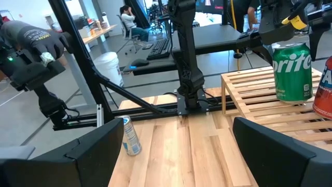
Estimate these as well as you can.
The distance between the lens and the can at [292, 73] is 34 cm.
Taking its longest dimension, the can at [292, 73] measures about 12 cm.
